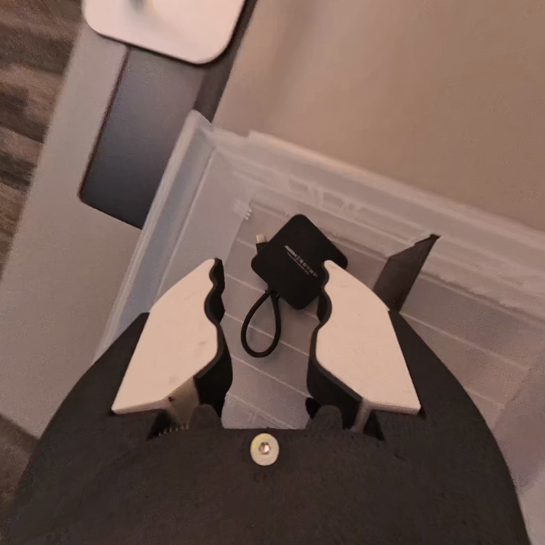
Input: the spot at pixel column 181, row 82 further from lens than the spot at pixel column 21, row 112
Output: nope
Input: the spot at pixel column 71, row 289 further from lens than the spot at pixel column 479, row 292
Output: yep
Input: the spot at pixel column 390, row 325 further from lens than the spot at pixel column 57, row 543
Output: yep
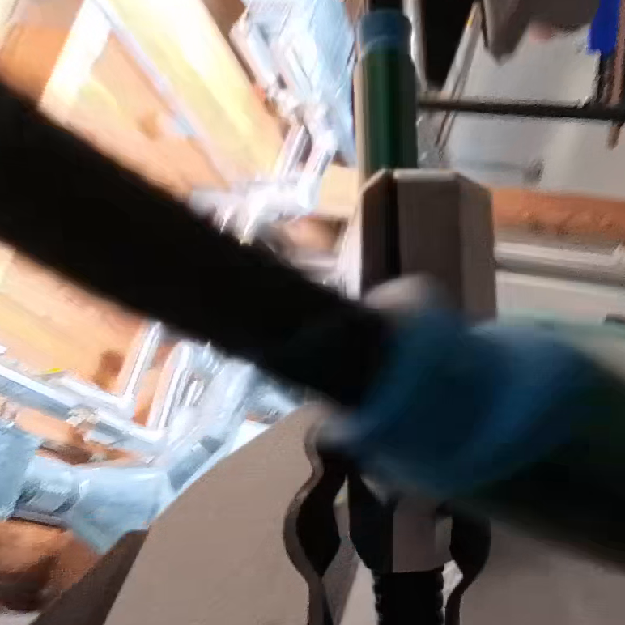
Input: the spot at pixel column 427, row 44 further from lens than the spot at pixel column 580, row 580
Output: yep
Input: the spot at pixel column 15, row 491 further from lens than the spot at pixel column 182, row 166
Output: nope
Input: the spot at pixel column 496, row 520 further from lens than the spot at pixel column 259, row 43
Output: nope
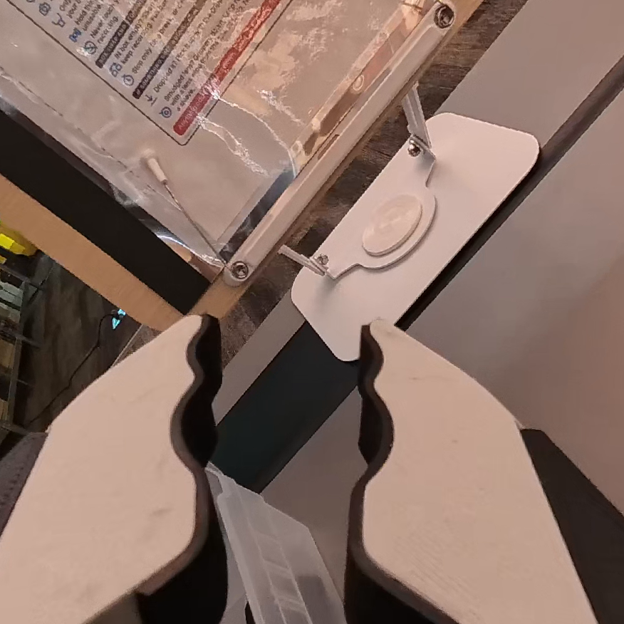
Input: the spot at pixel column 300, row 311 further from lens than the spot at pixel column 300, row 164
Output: yep
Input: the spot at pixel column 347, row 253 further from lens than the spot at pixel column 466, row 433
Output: yep
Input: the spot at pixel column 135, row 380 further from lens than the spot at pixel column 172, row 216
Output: nope
